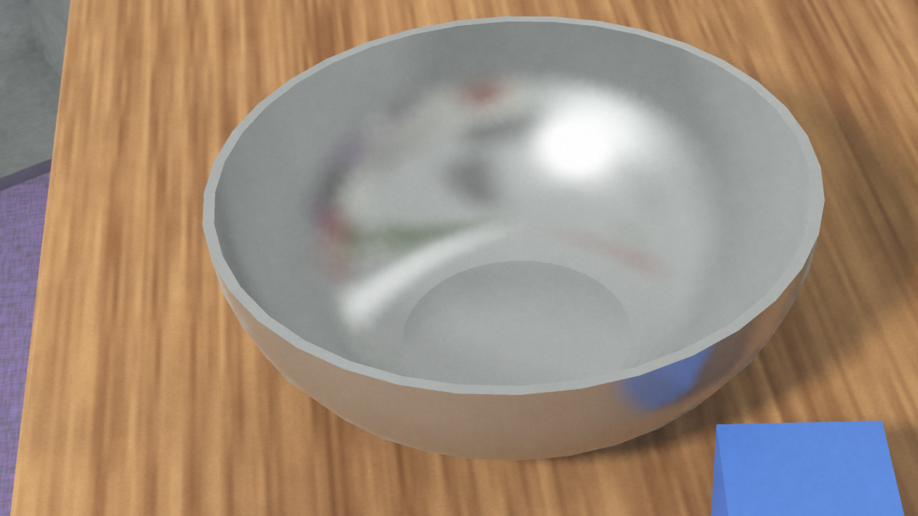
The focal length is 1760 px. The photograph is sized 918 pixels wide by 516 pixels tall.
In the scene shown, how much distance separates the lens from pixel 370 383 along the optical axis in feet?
1.352

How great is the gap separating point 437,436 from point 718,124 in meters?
0.144

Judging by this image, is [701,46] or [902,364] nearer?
[902,364]

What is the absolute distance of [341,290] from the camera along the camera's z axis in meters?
0.508

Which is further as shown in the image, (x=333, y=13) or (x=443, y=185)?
(x=333, y=13)

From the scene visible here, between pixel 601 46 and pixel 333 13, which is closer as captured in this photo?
pixel 601 46

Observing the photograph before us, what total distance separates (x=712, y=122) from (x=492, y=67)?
7.0cm

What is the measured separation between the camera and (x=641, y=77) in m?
0.523

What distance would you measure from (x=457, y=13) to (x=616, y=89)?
12.9cm

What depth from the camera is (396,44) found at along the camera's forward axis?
0.523 metres

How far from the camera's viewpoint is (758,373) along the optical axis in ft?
1.604

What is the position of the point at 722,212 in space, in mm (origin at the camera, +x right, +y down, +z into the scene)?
(76, -13, 506)

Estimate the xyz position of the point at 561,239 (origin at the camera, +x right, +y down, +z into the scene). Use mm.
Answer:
(31, -5, 529)

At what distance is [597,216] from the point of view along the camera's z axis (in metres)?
0.530

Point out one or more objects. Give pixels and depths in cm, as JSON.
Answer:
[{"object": "bowl", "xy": [514, 232], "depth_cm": 53.3}]

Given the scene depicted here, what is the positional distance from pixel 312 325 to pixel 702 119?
128 mm

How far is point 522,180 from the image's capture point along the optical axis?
1.763 feet

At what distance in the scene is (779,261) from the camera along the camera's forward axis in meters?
0.473
